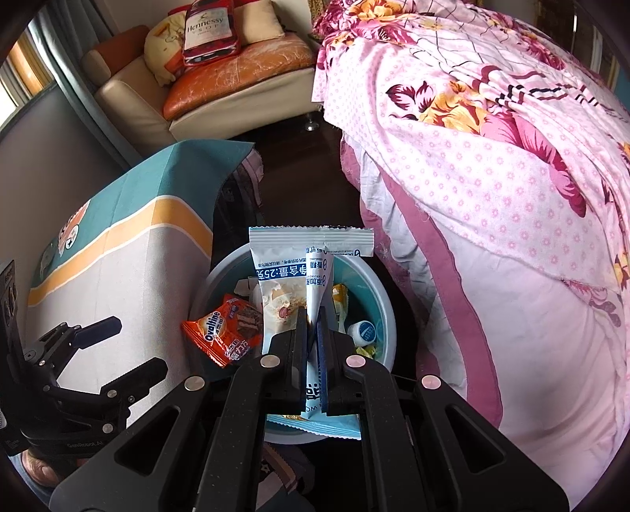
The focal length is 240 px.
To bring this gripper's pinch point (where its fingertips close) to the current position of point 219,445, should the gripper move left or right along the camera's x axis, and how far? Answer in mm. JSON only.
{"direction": "left", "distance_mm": 23}

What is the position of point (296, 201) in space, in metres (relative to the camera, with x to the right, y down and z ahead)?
(-0.059, -0.207, 0.938)

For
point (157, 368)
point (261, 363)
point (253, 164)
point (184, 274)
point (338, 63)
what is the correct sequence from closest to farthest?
point (261, 363), point (157, 368), point (184, 274), point (338, 63), point (253, 164)

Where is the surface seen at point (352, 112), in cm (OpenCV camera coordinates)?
(6.4, -21.9, 32.6)

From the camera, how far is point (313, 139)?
1.07 meters

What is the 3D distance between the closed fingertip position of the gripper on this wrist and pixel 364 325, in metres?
0.16

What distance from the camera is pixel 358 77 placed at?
0.27 m

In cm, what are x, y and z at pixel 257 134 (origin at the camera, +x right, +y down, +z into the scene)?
(-27.4, -61.0, 110.4)

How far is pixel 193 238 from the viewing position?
30.3 cm

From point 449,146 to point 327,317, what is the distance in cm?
16.6

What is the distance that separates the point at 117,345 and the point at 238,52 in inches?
45.67

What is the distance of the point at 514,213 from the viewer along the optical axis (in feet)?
0.40

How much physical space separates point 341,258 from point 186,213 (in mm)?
220

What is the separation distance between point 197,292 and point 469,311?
31.0cm

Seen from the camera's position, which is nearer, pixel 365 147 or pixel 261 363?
pixel 261 363

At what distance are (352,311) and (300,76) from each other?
2.832ft

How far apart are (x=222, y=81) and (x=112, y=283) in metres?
0.83

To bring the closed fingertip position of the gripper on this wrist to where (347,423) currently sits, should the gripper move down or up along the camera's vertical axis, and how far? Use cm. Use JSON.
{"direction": "down", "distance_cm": 5.6}

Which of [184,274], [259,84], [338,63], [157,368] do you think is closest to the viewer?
[157,368]

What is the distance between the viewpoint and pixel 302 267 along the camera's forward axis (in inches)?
5.09

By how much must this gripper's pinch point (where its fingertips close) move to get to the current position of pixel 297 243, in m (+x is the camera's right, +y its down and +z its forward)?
(-0.009, -0.042, 0.001)

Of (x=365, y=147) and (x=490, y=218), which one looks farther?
(x=365, y=147)

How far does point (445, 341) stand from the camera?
10.22 inches

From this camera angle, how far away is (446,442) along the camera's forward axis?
1.55 inches

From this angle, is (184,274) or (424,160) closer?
(424,160)

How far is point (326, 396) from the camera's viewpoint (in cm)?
6.7

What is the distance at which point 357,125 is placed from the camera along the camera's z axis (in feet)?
1.06
